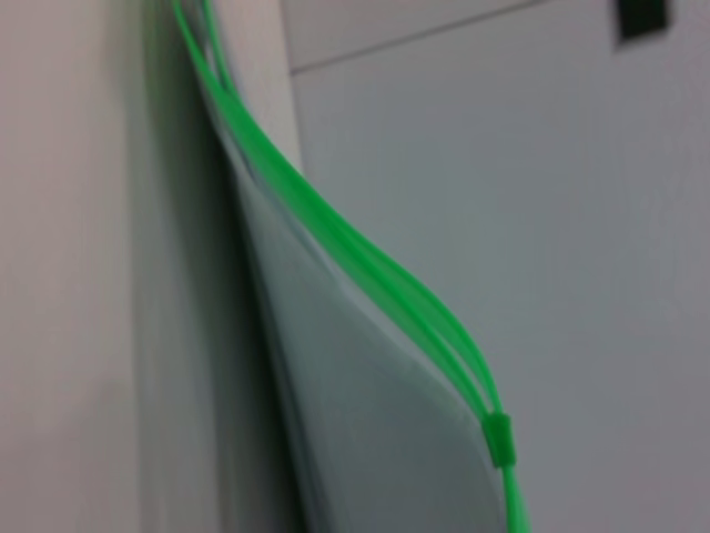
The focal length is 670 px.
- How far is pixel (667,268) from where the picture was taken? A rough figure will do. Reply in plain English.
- Roughly 41cm.
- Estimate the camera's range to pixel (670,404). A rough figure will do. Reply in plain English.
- Its depth is about 39cm.
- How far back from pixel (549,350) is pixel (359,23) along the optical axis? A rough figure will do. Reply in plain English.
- It's 9cm farther away.
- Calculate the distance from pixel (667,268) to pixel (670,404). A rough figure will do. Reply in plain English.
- roughly 8cm
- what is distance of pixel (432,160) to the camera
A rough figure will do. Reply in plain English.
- Approximately 47cm.
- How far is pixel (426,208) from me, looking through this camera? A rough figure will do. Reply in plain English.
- Estimated at 46cm.
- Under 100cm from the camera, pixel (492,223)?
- yes
